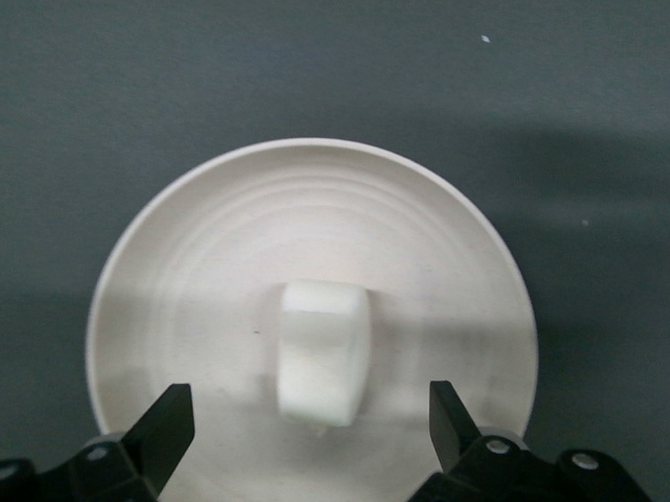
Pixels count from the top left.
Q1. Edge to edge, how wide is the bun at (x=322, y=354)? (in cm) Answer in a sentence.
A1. The width of the bun at (x=322, y=354) is 4.6 centimeters.

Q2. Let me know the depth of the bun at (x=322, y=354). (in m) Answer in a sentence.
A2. Along the camera's viewing axis, the bun at (x=322, y=354) is 0.198 meters out.

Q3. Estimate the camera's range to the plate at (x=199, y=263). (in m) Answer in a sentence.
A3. The z-distance from the camera to the plate at (x=199, y=263) is 0.193 meters.

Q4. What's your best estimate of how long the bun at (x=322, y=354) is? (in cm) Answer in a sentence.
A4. In the real world, the longest dimension of the bun at (x=322, y=354) is about 7.0 centimeters.

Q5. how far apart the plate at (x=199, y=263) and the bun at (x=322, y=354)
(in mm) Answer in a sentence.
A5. The actual distance between the plate at (x=199, y=263) and the bun at (x=322, y=354) is close to 74 millimeters.

